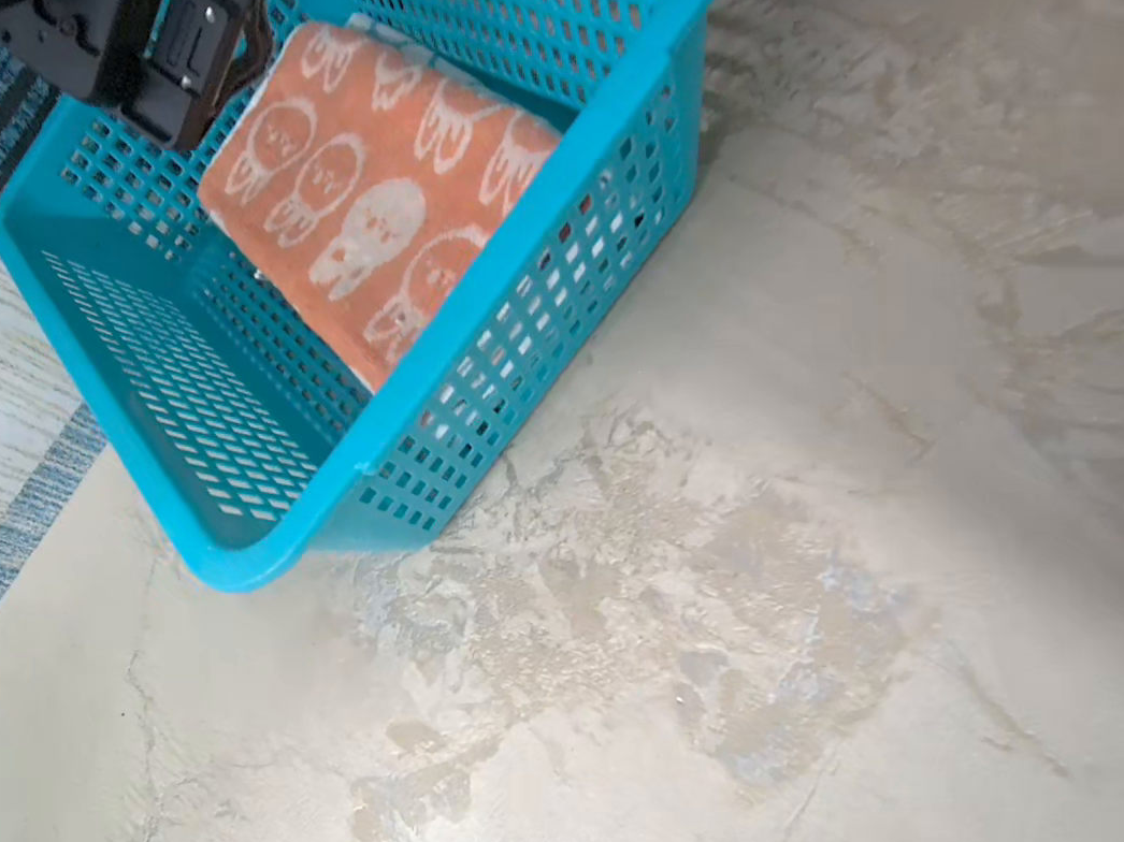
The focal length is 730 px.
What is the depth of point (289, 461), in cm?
33.1
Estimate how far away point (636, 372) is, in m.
0.300
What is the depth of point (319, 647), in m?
0.341
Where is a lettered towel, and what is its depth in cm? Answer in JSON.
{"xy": [370, 172], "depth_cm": 37.2}
